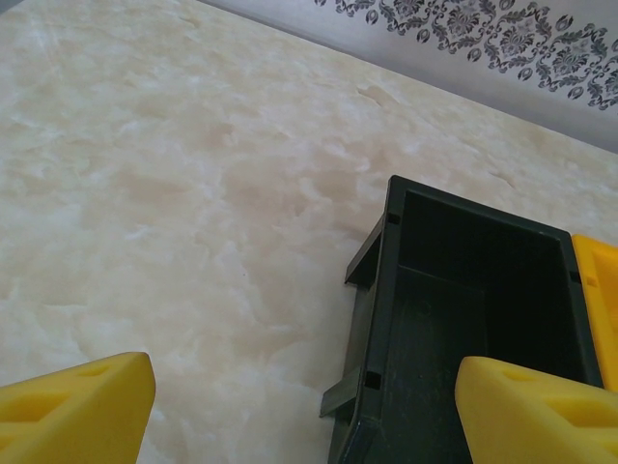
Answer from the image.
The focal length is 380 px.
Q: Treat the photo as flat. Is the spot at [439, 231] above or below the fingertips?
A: In the photo, the spot at [439, 231] is above the fingertips.
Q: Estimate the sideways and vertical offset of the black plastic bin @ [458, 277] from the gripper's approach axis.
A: It's 0.12 m to the right and 0.08 m down in the gripper's frame.
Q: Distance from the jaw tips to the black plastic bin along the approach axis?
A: 0.17 m from the fingertips.
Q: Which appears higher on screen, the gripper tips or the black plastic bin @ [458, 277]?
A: In the picture, the black plastic bin @ [458, 277] appears higher than the gripper tips.
